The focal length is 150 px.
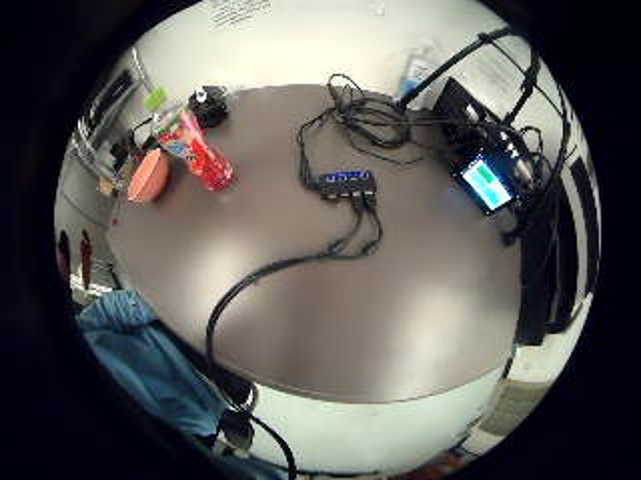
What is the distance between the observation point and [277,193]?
0.841 feet

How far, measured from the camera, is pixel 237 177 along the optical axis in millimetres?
267

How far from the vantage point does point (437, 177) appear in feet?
0.85

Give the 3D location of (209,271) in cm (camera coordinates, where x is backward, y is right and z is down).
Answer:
(-21.1, -19.6, 6.8)

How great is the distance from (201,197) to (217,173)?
0.267 feet

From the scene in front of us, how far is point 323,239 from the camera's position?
0.754 ft

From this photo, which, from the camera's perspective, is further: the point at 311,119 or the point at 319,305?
the point at 311,119

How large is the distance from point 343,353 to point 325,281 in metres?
0.11

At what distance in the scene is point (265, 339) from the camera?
0.19m

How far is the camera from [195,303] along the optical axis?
19.2cm

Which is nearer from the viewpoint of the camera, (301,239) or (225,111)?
(301,239)

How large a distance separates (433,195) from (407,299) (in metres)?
0.20

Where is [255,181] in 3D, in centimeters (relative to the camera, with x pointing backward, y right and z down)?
(-26.5, -13.4, -9.6)

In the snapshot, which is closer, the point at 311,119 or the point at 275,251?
the point at 275,251

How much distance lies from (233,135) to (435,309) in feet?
1.86

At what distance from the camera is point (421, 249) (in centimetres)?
22.0

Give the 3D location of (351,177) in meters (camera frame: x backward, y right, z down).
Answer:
(-0.233, 0.042, -0.087)

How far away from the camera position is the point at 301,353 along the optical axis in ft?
0.59

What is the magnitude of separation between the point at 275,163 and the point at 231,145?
0.14 meters

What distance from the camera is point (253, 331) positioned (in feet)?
0.62

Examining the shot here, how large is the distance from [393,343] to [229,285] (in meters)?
0.27
